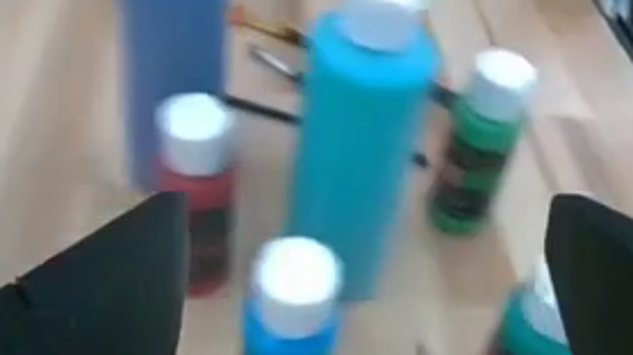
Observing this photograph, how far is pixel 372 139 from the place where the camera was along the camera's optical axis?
275 mm

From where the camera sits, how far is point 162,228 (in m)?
0.091

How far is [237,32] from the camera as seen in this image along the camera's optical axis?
0.493m

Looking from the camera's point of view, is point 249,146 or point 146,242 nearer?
point 146,242

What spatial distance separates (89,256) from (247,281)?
27.9 centimetres

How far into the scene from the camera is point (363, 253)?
0.328m

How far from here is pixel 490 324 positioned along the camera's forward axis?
0.356 m

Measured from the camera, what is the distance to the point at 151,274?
85mm

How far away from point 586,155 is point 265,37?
218 millimetres

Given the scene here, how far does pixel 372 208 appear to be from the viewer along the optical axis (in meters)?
0.307

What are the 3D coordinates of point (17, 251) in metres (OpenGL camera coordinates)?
(-0.141, -0.034, -0.354)

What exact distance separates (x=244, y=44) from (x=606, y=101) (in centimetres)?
24.2

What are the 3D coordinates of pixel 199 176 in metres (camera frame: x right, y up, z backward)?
(-0.046, 0.001, -0.293)

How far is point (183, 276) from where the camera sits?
10.0cm

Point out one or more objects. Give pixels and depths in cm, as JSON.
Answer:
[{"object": "bottles", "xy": [358, 149], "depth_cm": 28.0}]

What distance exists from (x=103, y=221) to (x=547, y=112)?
10.94 inches

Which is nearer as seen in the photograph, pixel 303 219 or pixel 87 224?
pixel 303 219

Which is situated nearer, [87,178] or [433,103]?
[87,178]
